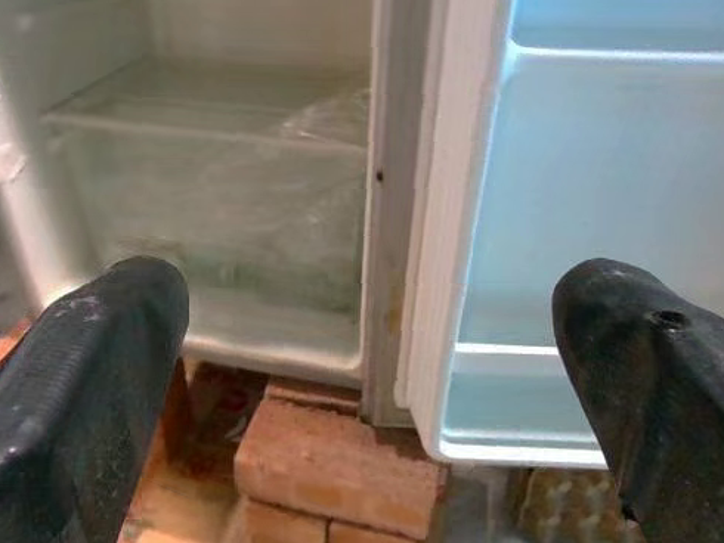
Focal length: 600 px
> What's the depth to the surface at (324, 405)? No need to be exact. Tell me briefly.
Maybe 69 centimeters.
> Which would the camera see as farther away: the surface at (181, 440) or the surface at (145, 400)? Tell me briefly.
I think the surface at (181, 440).
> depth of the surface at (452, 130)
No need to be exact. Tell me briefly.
The surface at (452, 130) sits about 39 centimeters away.
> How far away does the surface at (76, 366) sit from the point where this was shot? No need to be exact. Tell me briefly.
6 centimeters, roughly.
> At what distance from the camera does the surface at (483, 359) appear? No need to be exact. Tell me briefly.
The surface at (483, 359) sits about 47 centimeters away.
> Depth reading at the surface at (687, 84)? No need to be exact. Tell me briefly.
Close to 35 centimeters.
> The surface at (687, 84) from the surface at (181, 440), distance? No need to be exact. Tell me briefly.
roughly 77 centimeters
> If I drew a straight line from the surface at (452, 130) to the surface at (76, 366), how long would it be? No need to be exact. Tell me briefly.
It comes to 36 centimeters.
